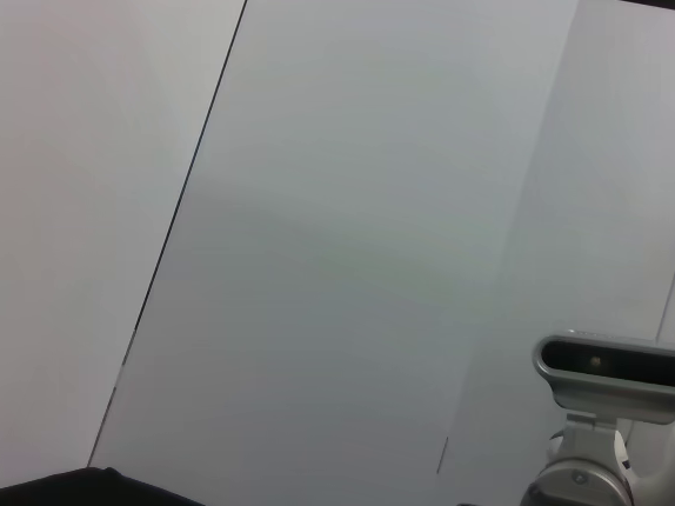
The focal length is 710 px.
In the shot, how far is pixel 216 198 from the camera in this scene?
904mm

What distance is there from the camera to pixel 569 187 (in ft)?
2.99

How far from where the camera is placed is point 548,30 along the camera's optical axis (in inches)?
36.94

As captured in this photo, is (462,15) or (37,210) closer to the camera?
(37,210)

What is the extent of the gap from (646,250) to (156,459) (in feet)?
2.13

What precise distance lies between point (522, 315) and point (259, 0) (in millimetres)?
522

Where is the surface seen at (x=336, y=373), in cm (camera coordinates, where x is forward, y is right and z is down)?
(87.1, -0.1, 14.7)

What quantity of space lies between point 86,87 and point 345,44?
1.167 feet

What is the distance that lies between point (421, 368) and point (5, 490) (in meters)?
0.47

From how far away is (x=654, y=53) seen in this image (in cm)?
93.9

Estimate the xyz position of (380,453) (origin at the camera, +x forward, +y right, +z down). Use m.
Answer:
(0.855, 0.051, 0.240)

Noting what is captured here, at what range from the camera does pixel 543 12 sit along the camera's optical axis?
3.087ft

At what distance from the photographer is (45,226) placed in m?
0.69

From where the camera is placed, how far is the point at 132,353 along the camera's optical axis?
868mm

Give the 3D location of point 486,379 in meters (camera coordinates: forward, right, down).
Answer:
(0.873, 0.181, 0.154)

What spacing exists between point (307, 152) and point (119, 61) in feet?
0.85

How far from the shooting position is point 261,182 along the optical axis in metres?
0.91

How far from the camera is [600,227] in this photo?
0.90 metres

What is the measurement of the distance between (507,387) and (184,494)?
0.41 meters
